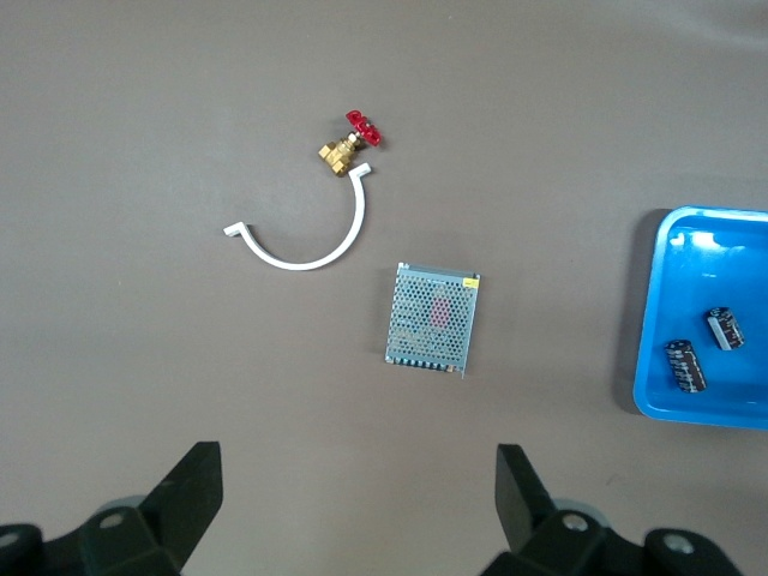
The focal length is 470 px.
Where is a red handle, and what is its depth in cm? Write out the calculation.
Location: (358, 120)
Edges: (349, 112), (380, 142)
Size in pixels = √((380 − 349)² + (142 − 112)²) = 43 px
Real size ≈ 5.0 cm
Distance = focal length × real size ÷ size in pixels = 470 × 5.0 ÷ 43 = 54.7 cm
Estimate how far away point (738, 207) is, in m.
0.572
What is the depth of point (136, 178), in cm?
60.0
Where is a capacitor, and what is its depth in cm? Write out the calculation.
Location: (689, 377)
Edges: (676, 339), (694, 391)
Size in pixels = √((694 − 676)² + (391 − 339)²) = 55 px
Real size ≈ 6.6 cm
Distance = focal length × real size ÷ size in pixels = 470 × 6.6 ÷ 55 = 56.4 cm
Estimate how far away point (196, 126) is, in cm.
59.0
